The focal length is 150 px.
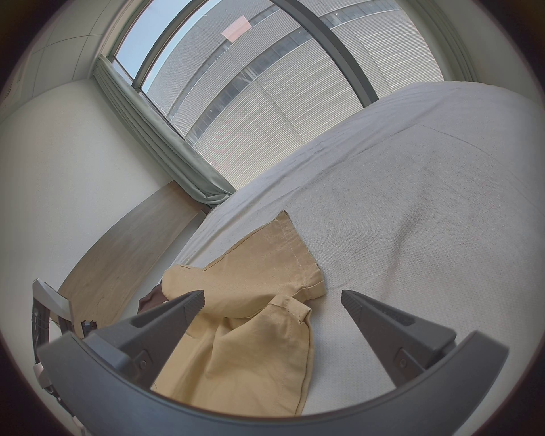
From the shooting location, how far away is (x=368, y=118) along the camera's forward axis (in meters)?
0.481

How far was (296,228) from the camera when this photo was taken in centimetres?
26.7

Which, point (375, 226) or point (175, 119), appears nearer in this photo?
point (375, 226)

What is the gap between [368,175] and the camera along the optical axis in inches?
9.23

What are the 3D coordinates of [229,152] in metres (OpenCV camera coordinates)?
(-0.373, -0.565, 1.185)

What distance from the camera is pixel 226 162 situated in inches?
48.80

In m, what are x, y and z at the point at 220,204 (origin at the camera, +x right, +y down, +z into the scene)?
(-0.454, -0.115, 1.246)

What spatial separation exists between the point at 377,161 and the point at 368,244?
0.198 metres

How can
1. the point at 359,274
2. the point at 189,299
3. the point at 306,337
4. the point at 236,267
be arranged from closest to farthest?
1. the point at 189,299
2. the point at 306,337
3. the point at 359,274
4. the point at 236,267

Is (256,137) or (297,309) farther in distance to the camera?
(256,137)

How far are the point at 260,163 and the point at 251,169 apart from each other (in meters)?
0.093

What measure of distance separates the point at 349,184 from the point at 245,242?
269 mm

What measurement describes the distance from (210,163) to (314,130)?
3.149 feet

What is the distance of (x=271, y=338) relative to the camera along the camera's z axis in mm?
111

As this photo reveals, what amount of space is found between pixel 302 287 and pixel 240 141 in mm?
1247

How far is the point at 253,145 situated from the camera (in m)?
1.130

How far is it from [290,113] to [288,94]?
14.9 cm

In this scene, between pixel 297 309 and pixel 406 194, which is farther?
pixel 406 194

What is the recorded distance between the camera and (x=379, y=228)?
0.151m

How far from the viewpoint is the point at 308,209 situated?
0.288 m

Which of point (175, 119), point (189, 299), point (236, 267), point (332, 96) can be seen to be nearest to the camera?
point (189, 299)

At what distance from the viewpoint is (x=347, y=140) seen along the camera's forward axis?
0.433 meters

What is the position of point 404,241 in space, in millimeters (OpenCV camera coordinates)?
(136, 25, 117)
